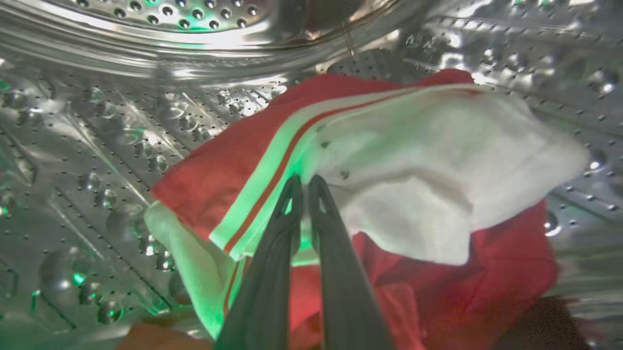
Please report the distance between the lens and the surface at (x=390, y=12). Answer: Maybe 9.6 inches.
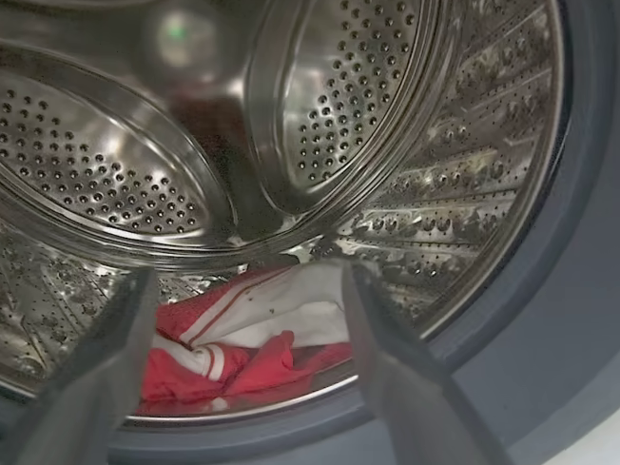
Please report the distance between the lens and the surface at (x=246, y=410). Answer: Maybe 12.0 inches.
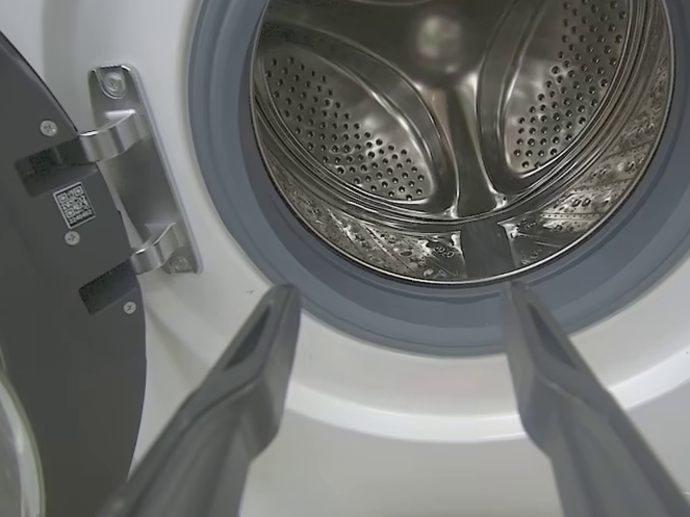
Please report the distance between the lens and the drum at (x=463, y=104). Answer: Maybe 26.5 inches.
